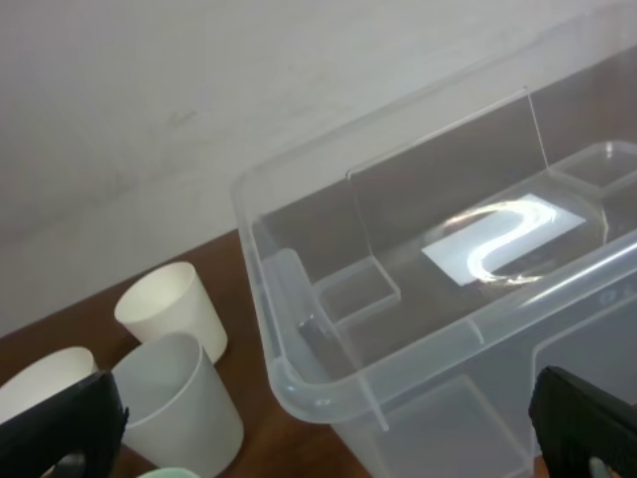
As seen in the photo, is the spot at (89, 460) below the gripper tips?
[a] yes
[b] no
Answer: [a]
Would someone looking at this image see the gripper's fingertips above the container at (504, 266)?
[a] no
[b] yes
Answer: [a]
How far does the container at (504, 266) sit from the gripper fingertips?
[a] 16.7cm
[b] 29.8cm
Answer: [b]
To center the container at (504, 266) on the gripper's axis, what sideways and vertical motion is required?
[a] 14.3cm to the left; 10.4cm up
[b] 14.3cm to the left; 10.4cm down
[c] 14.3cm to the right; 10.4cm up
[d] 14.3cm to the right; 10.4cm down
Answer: [d]
